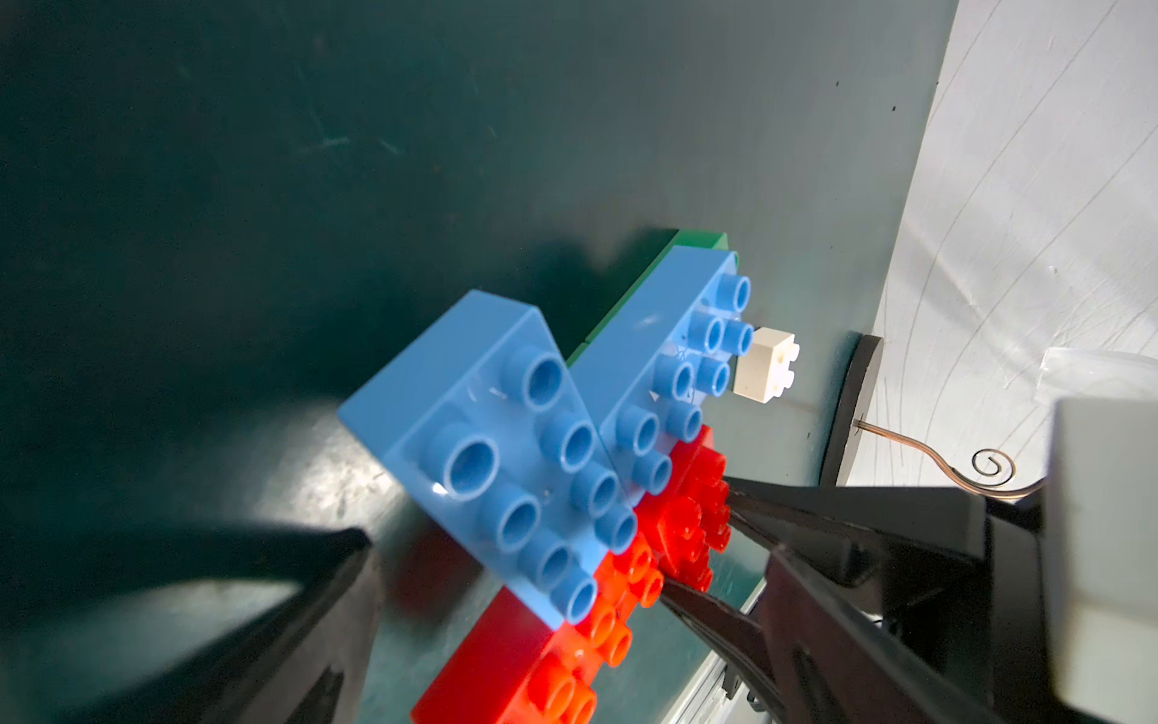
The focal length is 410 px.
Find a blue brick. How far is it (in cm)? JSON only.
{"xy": [472, 418], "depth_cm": 6.7}
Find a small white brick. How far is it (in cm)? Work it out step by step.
Pixel: (766, 375)
Edges: (758, 401), (774, 329)
Span in the image = sqrt((774 - 758)^2 + (401 - 329)^2) = 74 px
Actual span: about 3.9 cm
Distance from the camera = focal length * actual span / span in the image = 410 * 3.9 / 74 = 21.6 cm
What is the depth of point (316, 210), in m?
0.071
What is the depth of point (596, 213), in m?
0.121
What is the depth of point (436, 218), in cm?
8.7
